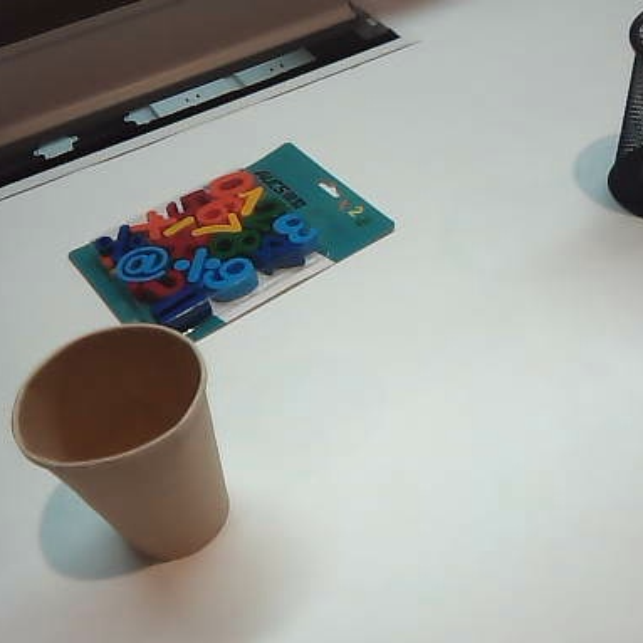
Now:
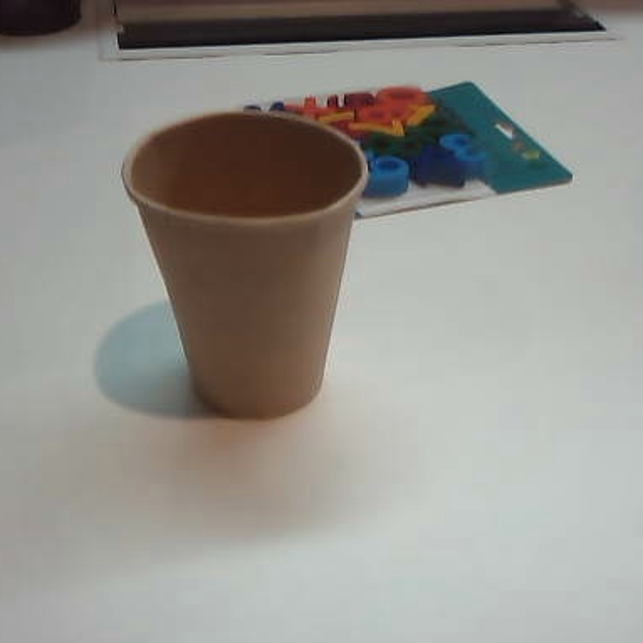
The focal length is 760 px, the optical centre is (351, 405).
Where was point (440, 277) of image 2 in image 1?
[305, 366]
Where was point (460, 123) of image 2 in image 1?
[289, 194]
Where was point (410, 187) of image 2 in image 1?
[259, 279]
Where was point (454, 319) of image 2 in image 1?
[324, 406]
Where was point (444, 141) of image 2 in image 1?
[277, 226]
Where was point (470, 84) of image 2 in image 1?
[290, 145]
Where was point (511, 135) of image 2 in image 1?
[335, 193]
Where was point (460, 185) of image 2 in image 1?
[302, 264]
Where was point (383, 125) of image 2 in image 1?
[222, 224]
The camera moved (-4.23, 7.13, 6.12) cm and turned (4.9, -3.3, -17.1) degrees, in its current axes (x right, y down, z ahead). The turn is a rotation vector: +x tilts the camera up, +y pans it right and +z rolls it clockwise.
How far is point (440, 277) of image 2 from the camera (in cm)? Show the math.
Same point in image 1: (305, 366)
Lens distortion: small
With the camera's turn undone = (305, 366) rotated by (-4.9, 3.3, 17.1) degrees = (352, 425)
Shift in y = 425 - 277 = 148 px
Pixels from centre = 425 - 405 = 20 px
Depth = (focal length * move down - pixels from centre * move ahead) / shift = (760 * 7.13 - 20 * 6.12) / 148 = (5418.8 - 122.4) / 148 = 5296.4 / 148 = 35.8 cm
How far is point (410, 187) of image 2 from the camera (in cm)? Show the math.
Same point in image 1: (259, 279)
Lens distortion: small
With the camera's turn undone = (259, 279) rotated by (-4.9, 3.3, 17.1) degrees = (334, 330)
Shift in y = 330 - 187 = 143 px
Pixels from centre = 330 - 405 = -75 px
Depth = (focal length * move down - pixels from centre * move ahead) / shift = (760 * 7.13 - (-75) * 6.12) / 143 = (5418.8 - (-459)) / 143 = 5877.8 / 143 = 41.1 cm
